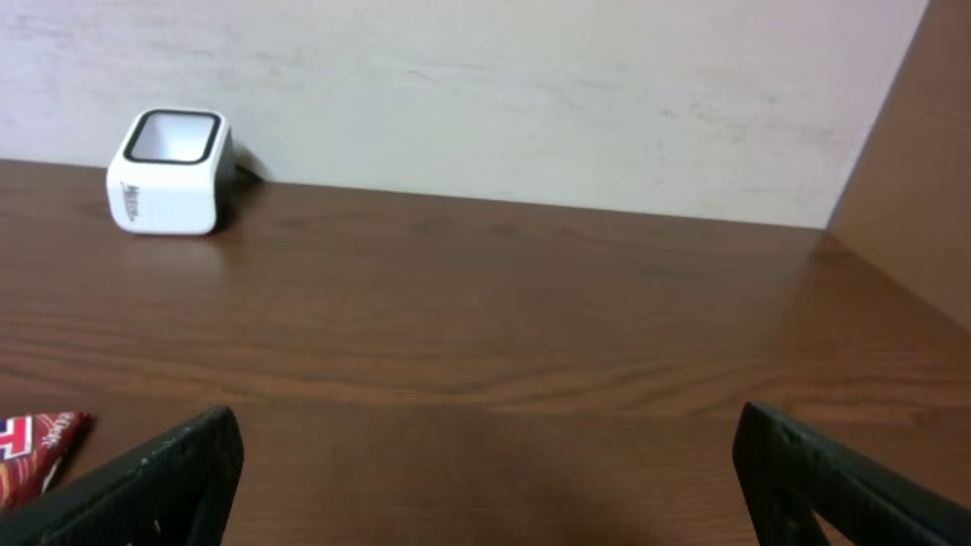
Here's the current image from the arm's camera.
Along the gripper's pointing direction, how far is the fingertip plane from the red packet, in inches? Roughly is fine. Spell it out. Four inches
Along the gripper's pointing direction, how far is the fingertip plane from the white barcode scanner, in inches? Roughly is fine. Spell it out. Fourteen inches
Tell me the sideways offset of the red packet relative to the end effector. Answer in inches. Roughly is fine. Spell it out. Left: nine inches
